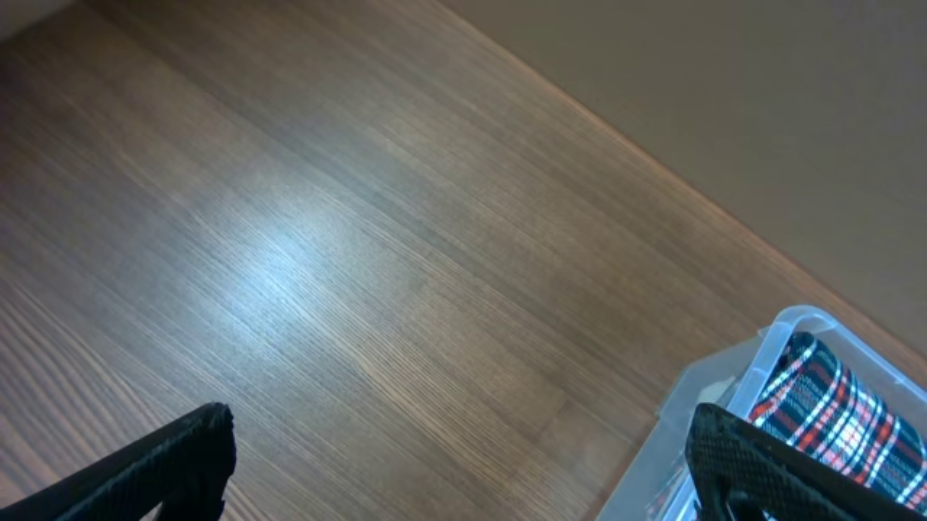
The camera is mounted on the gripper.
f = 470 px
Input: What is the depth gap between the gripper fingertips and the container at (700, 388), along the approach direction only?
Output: About 24.9 centimetres.
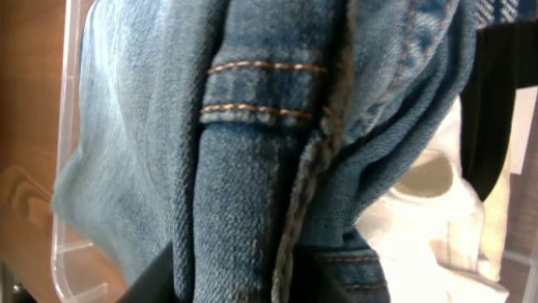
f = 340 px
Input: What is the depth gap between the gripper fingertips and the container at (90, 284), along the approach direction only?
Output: About 8.9 centimetres.
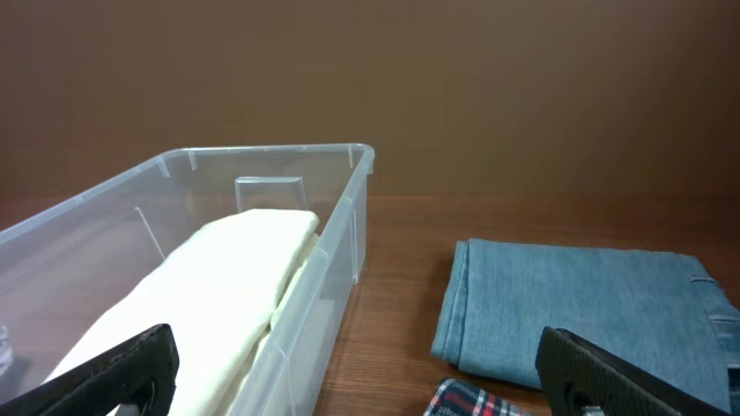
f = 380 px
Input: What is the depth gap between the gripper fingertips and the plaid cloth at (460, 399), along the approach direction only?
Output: About 9.5 centimetres.
